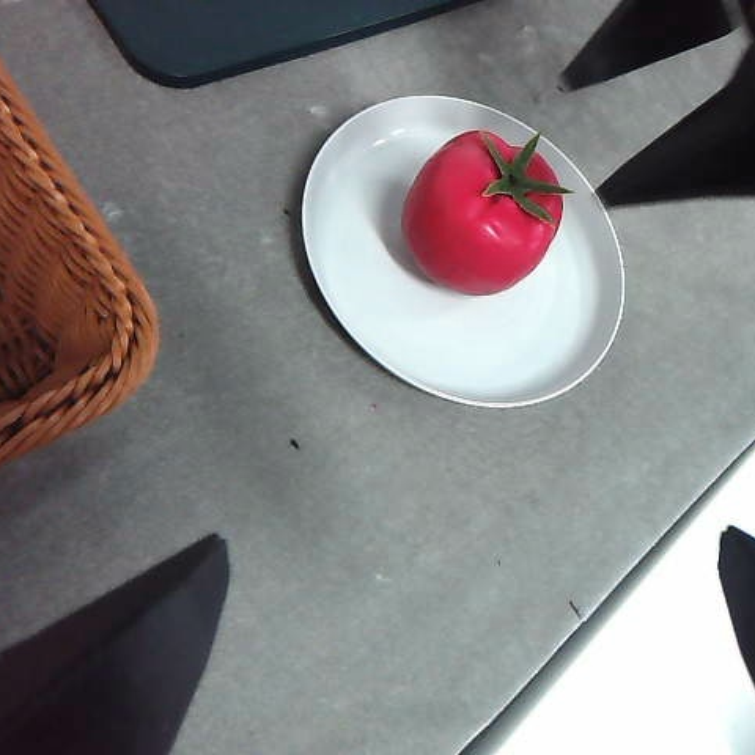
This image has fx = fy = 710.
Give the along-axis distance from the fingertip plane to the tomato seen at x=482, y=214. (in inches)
Estimated 9.5 inches.
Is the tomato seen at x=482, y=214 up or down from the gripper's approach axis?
It's up.
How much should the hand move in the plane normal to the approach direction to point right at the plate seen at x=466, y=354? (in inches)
It's 0.2 inches to the left and 2.0 inches down in the gripper's frame.
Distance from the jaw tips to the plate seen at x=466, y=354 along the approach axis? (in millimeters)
About 255 millimeters.
